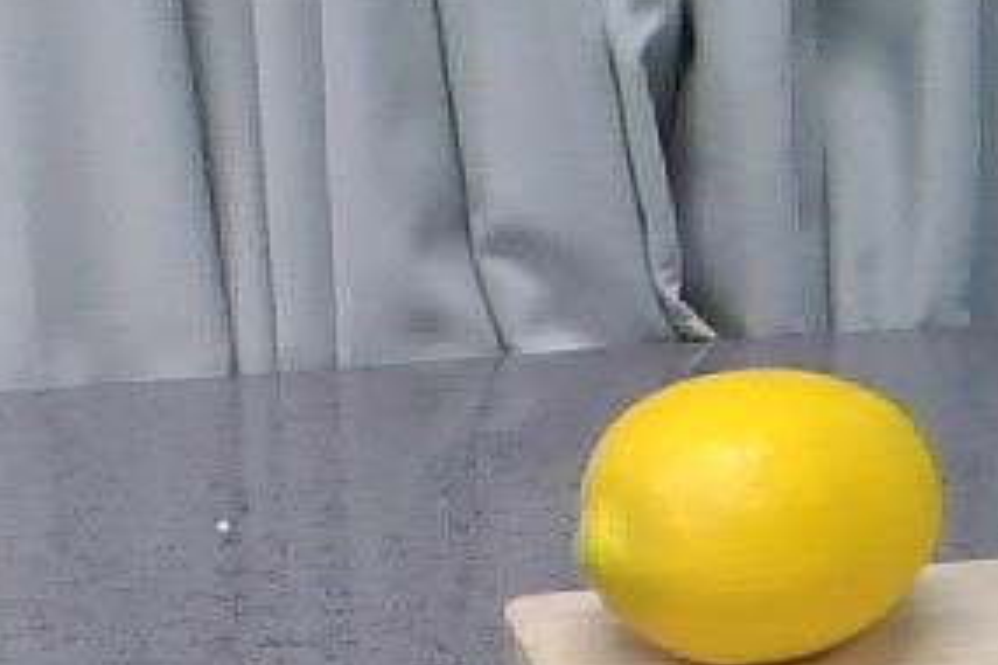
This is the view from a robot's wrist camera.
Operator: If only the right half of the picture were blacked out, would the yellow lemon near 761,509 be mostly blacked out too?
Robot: yes
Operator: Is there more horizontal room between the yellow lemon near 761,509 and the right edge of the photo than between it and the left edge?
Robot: no
